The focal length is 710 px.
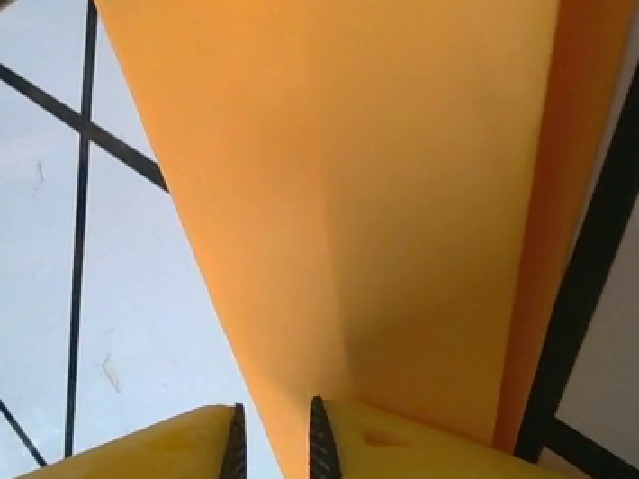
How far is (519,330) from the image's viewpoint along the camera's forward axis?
0.265 ft

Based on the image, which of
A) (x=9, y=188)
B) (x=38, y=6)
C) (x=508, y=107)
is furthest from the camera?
(x=9, y=188)

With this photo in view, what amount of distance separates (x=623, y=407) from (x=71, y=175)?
0.114 m

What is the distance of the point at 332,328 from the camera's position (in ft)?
0.330

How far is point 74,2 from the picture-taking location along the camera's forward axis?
0.436ft

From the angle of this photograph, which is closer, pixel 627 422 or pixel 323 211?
pixel 627 422

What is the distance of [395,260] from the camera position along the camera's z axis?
90 mm

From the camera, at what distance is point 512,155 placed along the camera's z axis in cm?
7.6

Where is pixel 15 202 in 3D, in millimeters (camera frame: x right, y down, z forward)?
(-76, -9, 171)

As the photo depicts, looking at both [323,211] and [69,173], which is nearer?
[323,211]

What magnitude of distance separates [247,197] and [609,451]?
0.187ft

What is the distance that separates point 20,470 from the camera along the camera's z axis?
20.4 centimetres

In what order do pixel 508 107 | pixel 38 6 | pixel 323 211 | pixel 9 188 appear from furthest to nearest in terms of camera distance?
pixel 9 188, pixel 38 6, pixel 323 211, pixel 508 107

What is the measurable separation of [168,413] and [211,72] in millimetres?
69

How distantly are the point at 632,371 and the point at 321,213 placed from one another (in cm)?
4.2

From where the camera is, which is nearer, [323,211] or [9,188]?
[323,211]

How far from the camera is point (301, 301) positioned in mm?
103

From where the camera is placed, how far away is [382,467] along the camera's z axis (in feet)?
0.243

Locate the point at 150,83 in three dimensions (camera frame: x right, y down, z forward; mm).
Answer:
(-29, -26, 117)

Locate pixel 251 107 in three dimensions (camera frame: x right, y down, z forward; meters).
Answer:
(-0.010, -0.019, 0.101)

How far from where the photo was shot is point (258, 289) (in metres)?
0.110

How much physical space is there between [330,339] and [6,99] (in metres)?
0.110
